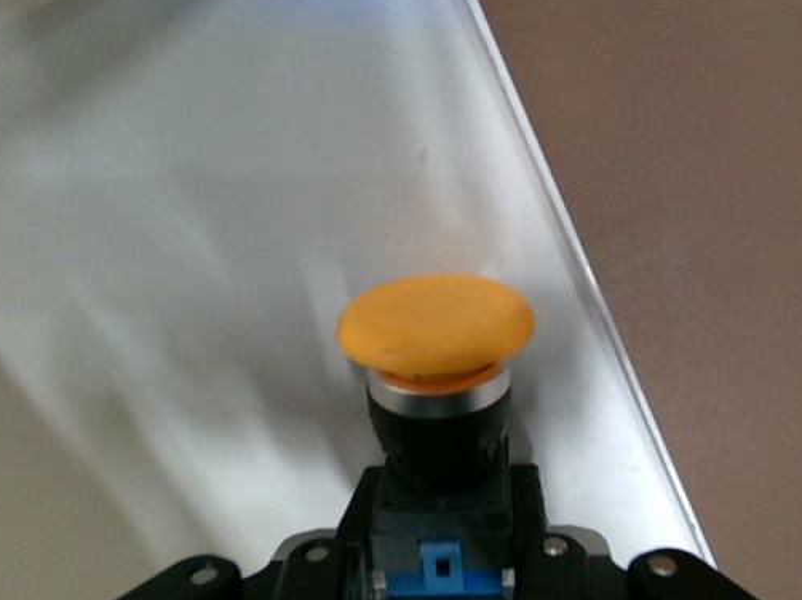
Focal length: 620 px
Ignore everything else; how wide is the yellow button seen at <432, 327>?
roughly 3.8 cm

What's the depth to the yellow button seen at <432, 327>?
roughly 11.9 cm

